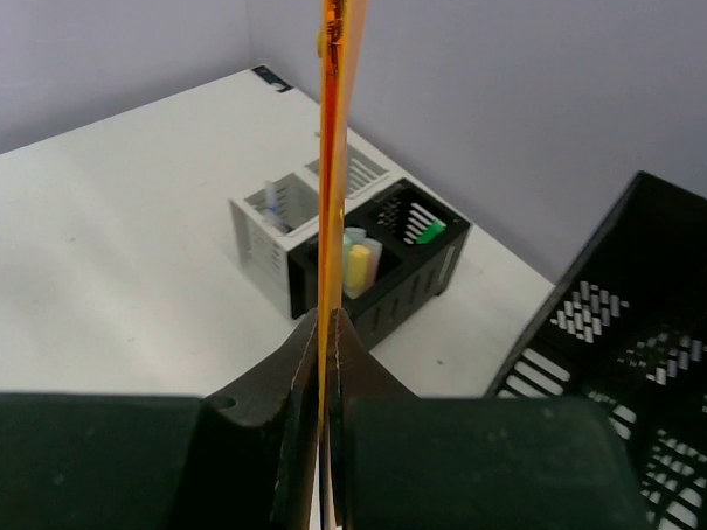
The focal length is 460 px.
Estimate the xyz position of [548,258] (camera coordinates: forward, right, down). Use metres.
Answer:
(0.657, 0.279, -0.009)

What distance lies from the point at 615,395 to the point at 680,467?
0.09 m

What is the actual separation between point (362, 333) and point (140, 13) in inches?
27.20

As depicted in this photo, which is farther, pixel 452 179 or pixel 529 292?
pixel 452 179

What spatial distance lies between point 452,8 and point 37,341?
65.5cm

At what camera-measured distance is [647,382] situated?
1.649 feet

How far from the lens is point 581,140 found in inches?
21.06

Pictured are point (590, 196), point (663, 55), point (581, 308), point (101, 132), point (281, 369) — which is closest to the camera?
point (281, 369)

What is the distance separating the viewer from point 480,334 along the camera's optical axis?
1.934ft

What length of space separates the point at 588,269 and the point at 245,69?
82.0 centimetres

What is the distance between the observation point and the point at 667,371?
0.48 meters

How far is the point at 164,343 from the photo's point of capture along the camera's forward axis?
1.795 ft

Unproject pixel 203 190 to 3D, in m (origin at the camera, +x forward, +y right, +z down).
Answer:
(0.716, -0.235, -0.116)

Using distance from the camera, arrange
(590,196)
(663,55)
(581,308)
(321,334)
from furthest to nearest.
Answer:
(590,196) > (581,308) > (663,55) > (321,334)

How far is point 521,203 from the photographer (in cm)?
64.8

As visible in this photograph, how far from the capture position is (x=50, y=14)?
0.69 meters

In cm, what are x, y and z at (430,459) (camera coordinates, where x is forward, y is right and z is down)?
(3.1, 0.5, 1.3)

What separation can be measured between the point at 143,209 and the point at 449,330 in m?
0.48

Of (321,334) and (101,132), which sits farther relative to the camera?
(101,132)

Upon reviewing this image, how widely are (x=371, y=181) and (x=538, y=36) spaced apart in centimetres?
25.3

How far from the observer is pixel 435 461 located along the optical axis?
3.1 cm

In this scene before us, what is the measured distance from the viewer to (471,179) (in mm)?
698

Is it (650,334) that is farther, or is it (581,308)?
(581,308)
